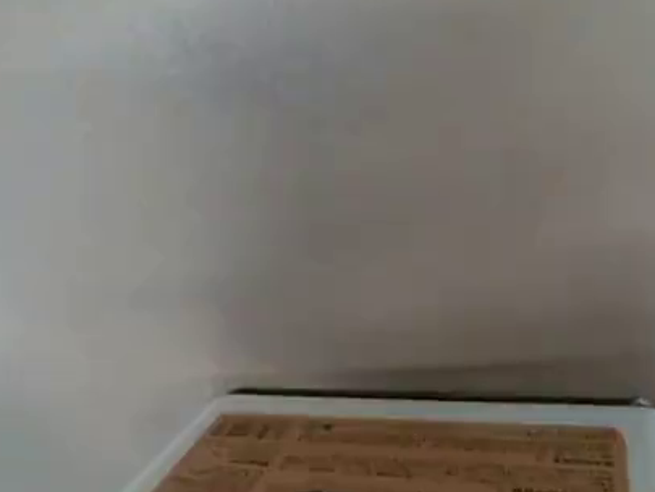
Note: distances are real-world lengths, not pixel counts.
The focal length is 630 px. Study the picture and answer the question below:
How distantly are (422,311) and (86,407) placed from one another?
194mm

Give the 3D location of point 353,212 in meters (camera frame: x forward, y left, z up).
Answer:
(0.225, -0.009, 0.011)

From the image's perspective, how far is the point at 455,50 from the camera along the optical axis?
0.19m

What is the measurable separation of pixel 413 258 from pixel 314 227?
0.04 m

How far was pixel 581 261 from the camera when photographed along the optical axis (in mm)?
201

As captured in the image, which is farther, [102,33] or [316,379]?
[316,379]

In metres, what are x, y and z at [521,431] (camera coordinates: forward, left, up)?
(0.209, -0.067, -0.064)

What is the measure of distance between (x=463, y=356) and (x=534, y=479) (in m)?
0.06

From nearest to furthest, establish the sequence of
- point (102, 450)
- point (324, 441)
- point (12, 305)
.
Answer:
point (324, 441) < point (12, 305) < point (102, 450)

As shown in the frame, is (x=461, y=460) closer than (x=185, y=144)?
Yes

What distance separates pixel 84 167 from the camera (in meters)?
0.26

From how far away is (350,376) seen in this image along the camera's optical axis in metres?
0.26

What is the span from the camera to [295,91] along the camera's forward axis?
0.21 metres

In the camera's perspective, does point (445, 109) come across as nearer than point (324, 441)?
Yes

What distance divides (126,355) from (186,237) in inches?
3.09

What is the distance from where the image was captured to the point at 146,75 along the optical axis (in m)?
0.23

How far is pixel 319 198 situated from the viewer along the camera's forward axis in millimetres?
227

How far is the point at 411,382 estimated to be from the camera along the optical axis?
24.5 cm

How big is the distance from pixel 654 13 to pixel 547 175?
5.2cm

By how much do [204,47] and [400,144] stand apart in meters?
0.07

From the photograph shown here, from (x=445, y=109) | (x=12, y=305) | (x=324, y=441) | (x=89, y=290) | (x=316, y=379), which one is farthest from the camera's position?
(x=12, y=305)

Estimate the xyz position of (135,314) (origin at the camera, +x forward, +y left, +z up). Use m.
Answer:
(0.284, 0.086, -0.031)

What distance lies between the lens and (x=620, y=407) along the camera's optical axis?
21.2 centimetres
